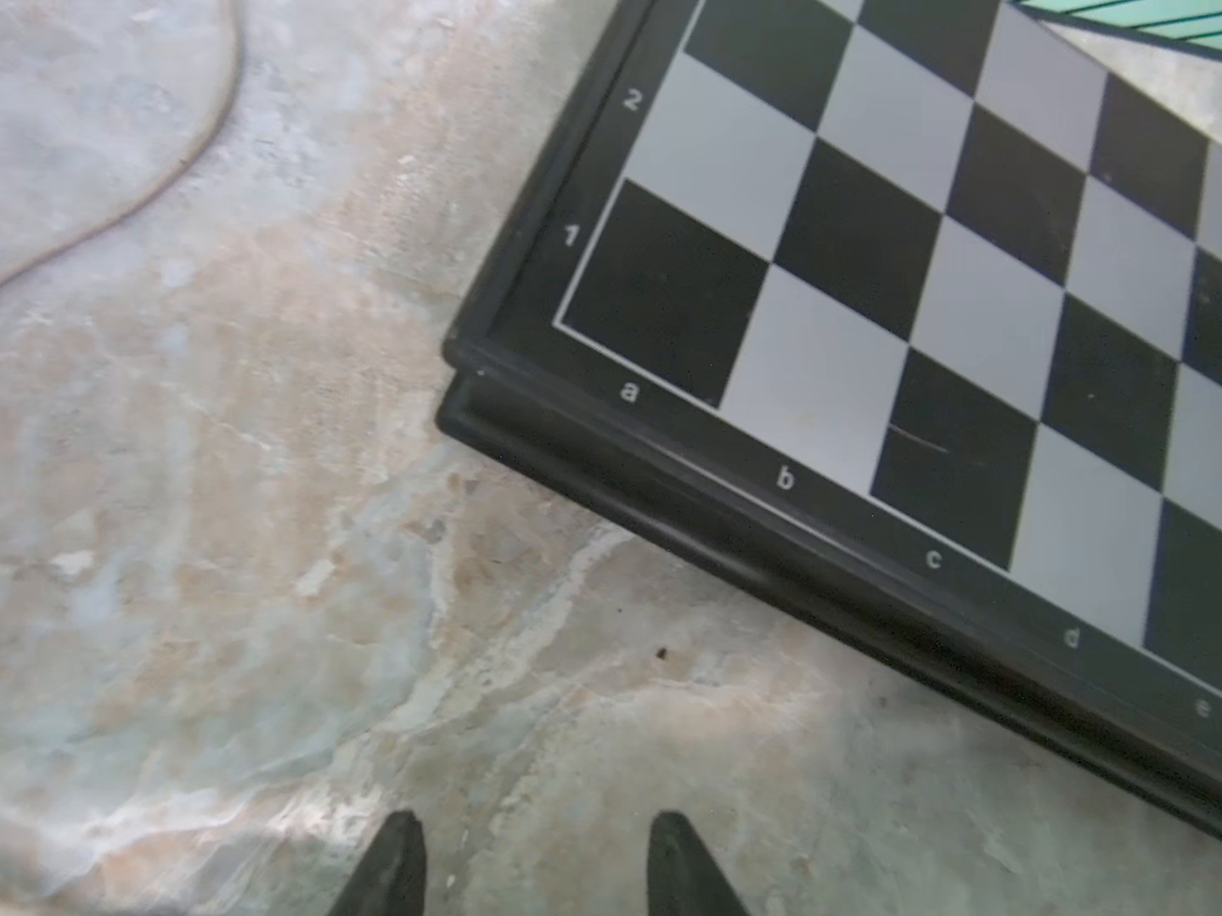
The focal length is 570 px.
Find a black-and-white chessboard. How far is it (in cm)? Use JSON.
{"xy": [911, 299], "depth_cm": 13.3}
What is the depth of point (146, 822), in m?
0.122
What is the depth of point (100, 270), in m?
0.138
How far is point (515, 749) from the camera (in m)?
0.137
